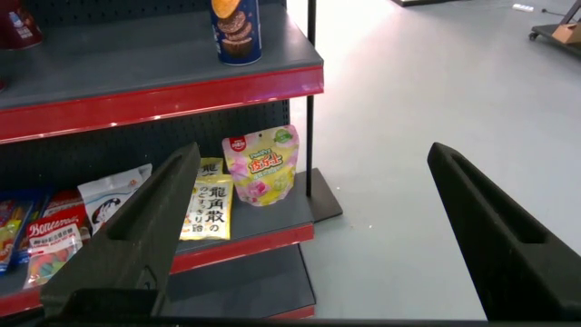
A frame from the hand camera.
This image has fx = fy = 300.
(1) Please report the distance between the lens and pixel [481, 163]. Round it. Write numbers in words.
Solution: One hundred seventy-four centimetres.
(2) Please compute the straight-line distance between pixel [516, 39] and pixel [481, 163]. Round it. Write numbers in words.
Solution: One hundred ninety-six centimetres.
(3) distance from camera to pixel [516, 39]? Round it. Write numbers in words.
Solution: Two hundred eighty-eight centimetres.
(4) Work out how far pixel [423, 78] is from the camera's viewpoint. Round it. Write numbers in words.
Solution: Two hundred thirty-seven centimetres.
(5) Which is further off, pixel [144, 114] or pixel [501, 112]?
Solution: Pixel [501, 112].
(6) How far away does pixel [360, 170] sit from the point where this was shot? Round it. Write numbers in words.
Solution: One hundred sixty-nine centimetres.
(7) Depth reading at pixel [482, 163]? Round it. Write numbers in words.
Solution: One hundred seventy-four centimetres.
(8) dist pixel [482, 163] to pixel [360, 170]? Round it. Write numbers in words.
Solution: Seventy-three centimetres.
